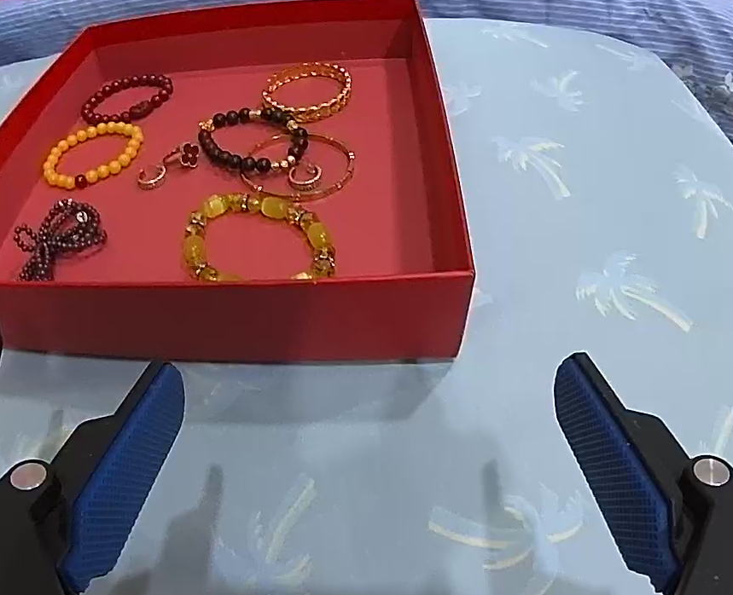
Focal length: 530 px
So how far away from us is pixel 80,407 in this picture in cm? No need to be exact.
19 centimetres.

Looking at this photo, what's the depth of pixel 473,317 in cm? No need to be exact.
21 centimetres.

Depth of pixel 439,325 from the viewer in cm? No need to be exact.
18 centimetres.

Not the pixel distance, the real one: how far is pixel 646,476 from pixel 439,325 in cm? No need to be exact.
11 centimetres.

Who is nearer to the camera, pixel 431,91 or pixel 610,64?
Pixel 431,91.

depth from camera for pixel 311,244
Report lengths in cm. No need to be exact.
23 centimetres.

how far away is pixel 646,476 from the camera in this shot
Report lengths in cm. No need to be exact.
7 centimetres.

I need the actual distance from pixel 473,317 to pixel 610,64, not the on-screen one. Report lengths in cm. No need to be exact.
26 centimetres.

